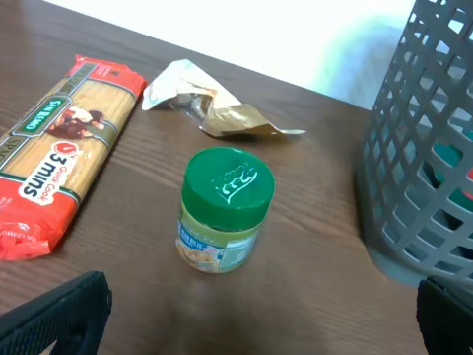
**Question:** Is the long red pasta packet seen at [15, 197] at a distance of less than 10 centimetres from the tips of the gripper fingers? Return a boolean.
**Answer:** False

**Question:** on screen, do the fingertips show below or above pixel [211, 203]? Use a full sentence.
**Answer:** The fingertips appear below pixel [211, 203] in the image.

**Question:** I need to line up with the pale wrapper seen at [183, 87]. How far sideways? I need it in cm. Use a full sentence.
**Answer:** The lateral move that lines the hand up with the pale wrapper seen at [183, 87] is 10.1 centimetres left.

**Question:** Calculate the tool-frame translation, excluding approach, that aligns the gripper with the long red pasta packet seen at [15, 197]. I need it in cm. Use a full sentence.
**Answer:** In the tool frame, pointing the fingers straight at the long red pasta packet seen at [15, 197] calls for a shift of 18.2 centimetres left and 4.3 centimetres down.

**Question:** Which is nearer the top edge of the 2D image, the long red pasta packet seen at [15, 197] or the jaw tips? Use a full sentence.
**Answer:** The long red pasta packet seen at [15, 197] is nearer the top of the 2D image than the jaw tips.

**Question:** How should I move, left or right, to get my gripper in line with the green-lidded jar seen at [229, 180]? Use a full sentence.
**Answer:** Aligning the TCP with the green-lidded jar seen at [229, 180] requires a shift to the left.

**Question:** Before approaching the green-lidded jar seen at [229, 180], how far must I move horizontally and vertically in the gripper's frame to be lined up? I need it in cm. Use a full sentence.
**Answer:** To center the green-lidded jar seen at [229, 180] on the tool axis, the gripper moves 2.4 centimetres left and 3.0 centimetres down.

